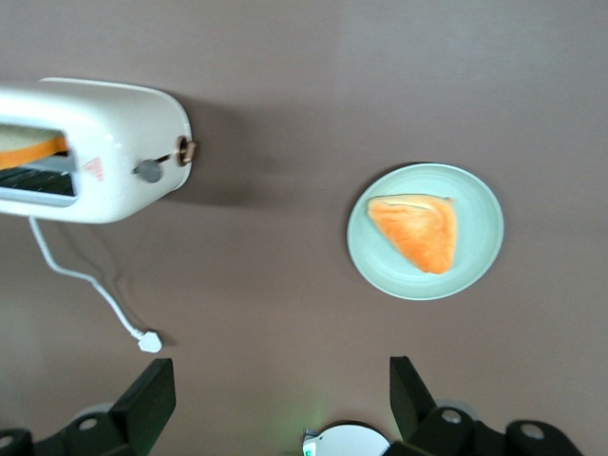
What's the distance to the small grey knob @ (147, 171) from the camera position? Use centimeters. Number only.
36.5

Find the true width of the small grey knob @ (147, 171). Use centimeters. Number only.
2.5

